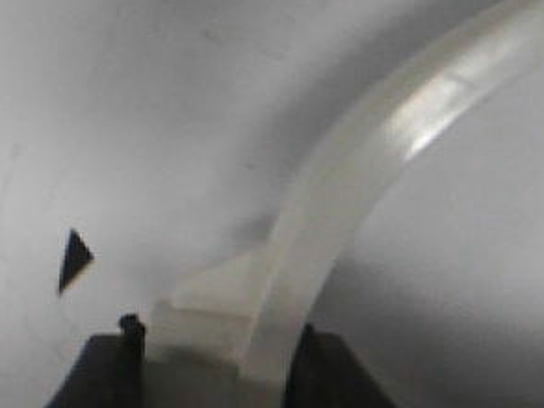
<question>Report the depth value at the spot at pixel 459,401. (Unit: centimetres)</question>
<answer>14.2cm</answer>
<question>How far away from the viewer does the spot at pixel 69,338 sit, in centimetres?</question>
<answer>13.4cm</answer>
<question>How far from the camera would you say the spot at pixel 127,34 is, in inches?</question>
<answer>4.9in</answer>
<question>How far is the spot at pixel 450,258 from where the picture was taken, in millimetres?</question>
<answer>137mm</answer>
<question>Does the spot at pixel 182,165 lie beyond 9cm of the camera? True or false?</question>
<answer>true</answer>
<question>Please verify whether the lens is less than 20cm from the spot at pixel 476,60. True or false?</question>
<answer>true</answer>
